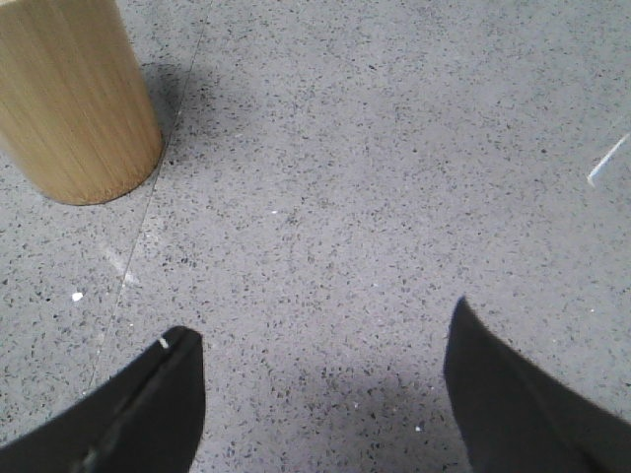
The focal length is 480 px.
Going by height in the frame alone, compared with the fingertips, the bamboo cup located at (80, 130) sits higher.
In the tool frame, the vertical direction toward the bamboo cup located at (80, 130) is up.
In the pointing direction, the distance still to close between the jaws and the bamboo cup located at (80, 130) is 13.3 centimeters.
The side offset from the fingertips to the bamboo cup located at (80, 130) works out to 11.3 centimeters to the left.
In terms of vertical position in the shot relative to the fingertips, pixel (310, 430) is further down.
